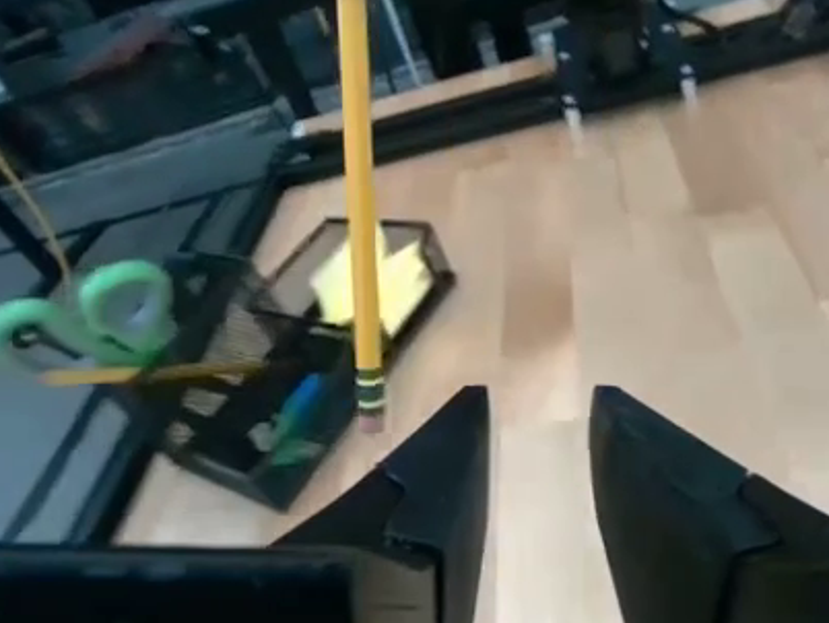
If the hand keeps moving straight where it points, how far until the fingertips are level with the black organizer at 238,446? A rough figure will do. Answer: 10in
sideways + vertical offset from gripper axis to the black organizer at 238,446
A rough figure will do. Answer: left: 6in, down: 7in
